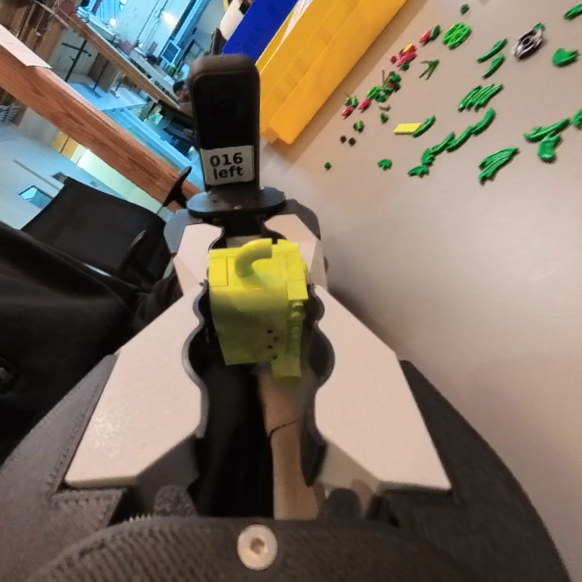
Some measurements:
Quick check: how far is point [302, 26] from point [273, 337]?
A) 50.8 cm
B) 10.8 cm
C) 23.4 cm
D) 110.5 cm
A) 50.8 cm
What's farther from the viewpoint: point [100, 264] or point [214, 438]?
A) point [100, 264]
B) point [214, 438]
A) point [100, 264]
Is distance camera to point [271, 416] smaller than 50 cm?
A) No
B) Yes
B) Yes
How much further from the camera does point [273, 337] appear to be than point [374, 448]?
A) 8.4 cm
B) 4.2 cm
A) 8.4 cm
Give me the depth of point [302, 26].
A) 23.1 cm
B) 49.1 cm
B) 49.1 cm
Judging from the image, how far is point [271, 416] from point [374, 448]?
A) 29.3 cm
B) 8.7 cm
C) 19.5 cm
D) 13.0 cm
C) 19.5 cm
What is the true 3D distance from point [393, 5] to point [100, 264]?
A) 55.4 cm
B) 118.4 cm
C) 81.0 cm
B) 118.4 cm
